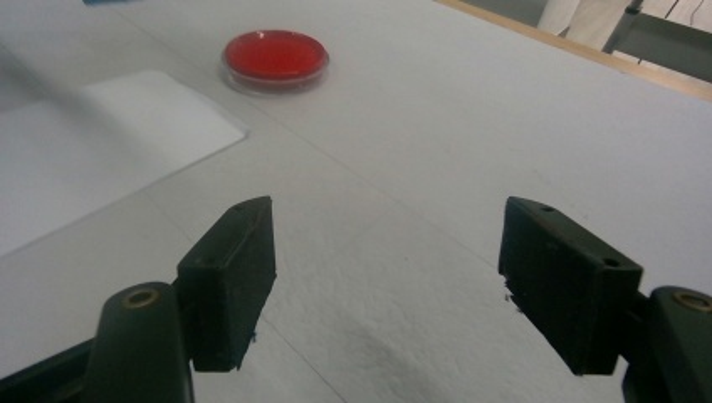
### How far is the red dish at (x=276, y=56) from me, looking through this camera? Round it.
27 cm

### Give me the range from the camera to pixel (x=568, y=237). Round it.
7 cm

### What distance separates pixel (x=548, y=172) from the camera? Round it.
23 cm

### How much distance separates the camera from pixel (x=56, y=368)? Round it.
6 cm

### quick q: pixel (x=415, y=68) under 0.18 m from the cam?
no

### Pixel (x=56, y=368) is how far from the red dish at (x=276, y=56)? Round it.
25 cm

